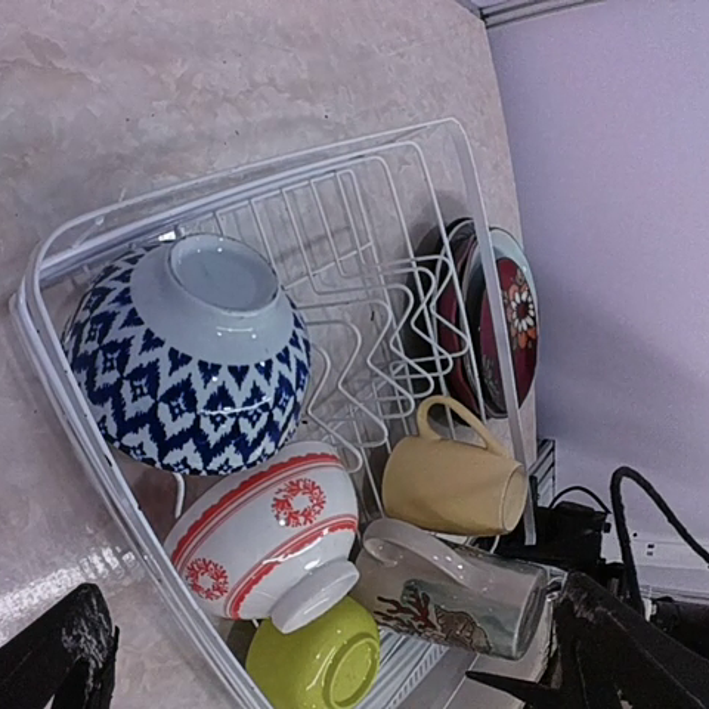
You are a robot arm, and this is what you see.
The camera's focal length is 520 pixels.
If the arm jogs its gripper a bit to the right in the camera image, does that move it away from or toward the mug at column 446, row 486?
toward
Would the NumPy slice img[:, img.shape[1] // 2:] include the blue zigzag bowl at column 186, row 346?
no
